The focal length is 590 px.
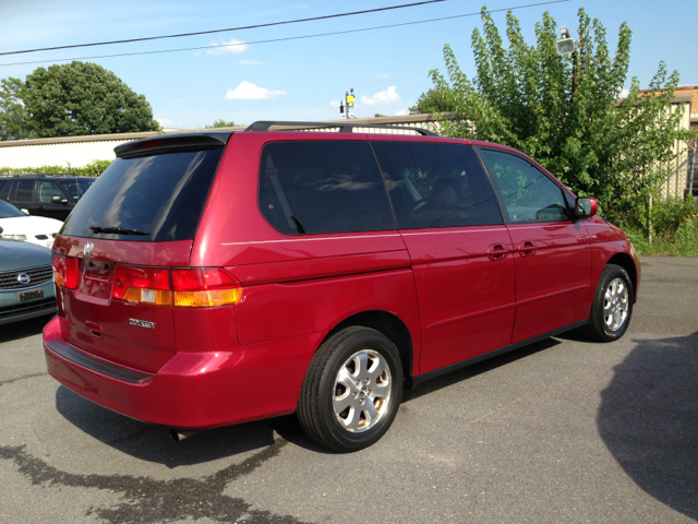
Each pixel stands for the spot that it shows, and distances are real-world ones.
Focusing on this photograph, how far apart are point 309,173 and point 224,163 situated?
1.73 feet

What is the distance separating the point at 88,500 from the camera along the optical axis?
9.89 ft

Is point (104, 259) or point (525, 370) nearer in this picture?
point (104, 259)

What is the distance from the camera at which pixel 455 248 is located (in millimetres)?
3943

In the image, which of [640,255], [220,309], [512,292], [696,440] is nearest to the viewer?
[220,309]

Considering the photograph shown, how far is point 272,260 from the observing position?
3.02m

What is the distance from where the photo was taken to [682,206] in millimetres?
11492

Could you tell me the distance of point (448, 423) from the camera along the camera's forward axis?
12.6ft

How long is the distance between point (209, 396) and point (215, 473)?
65cm

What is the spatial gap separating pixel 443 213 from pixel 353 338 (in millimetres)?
1179

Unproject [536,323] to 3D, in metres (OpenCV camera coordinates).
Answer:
(1.47, 0.48, 4.67)

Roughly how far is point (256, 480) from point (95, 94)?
58.0 metres

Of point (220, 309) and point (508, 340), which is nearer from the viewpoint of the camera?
point (220, 309)

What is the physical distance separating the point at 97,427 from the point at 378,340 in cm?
200

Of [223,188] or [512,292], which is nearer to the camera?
[223,188]

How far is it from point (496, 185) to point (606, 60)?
7900 millimetres

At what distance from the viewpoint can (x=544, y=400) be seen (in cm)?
420

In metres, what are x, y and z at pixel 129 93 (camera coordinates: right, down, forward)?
(-20.81, -15.96, 56.22)

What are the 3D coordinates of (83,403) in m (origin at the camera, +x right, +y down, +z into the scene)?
(-1.95, 1.04, 4.36)

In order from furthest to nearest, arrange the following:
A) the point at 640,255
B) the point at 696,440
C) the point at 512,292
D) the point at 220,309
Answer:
the point at 640,255, the point at 512,292, the point at 696,440, the point at 220,309

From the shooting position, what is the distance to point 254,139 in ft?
10.6

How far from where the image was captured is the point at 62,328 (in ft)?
12.1

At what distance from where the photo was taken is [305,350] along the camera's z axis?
3.17 m
